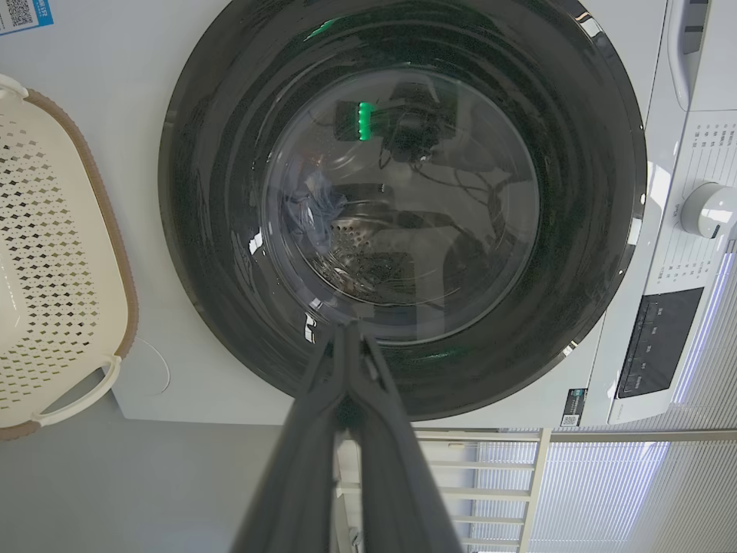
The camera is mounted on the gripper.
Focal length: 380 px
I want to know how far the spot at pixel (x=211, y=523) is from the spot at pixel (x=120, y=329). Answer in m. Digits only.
0.686
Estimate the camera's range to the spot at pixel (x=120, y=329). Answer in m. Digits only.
0.439
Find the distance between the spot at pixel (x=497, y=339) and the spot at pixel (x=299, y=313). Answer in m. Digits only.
0.226
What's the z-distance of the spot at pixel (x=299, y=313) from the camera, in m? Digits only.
0.448
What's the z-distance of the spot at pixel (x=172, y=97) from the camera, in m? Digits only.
0.341
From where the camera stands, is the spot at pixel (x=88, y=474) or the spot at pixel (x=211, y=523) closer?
spot at pixel (x=88, y=474)
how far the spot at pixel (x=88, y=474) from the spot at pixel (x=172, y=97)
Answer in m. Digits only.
0.539
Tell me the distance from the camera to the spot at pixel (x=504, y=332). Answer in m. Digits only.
0.421
